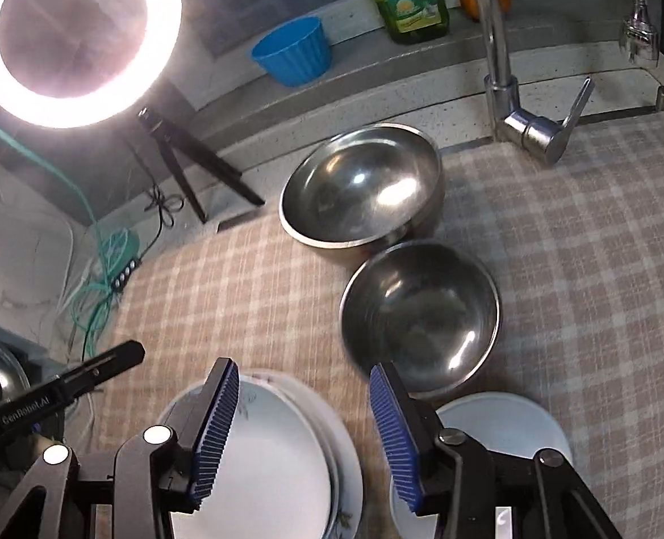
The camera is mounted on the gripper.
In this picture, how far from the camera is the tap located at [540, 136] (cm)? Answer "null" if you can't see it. 26.7 centimetres
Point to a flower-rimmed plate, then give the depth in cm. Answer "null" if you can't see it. [345, 512], 20.7 centimetres
